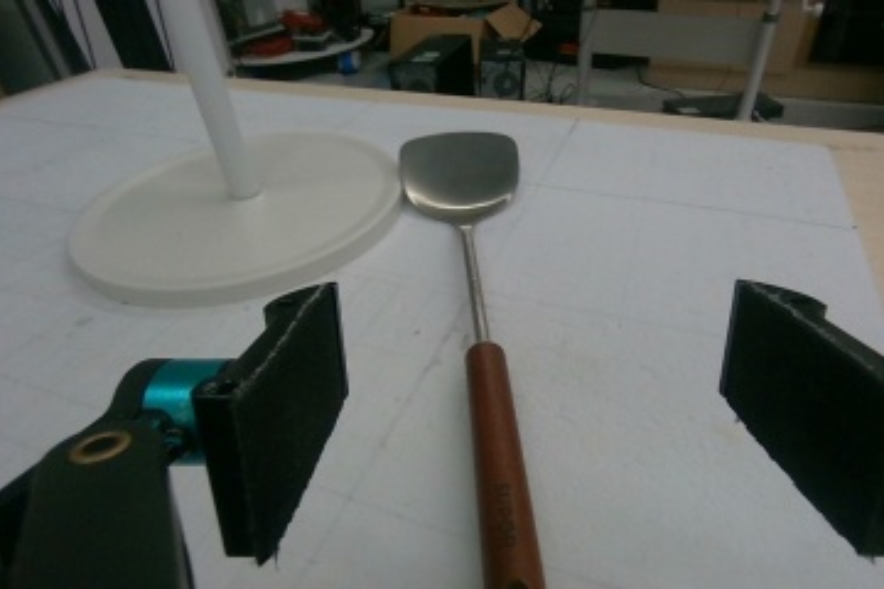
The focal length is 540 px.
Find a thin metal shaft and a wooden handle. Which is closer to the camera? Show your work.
Thin metal shaft: pixel (465, 227), depth ≈ 32.8 cm
Wooden handle: pixel (524, 565), depth ≈ 15.4 cm
Compare the depths: 15.4 < 32.8
Closer to the camera: wooden handle
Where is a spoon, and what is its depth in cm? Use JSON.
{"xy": [457, 165], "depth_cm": 37.1}
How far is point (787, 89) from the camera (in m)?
2.219
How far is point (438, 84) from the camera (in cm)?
173.4
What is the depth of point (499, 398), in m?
0.204
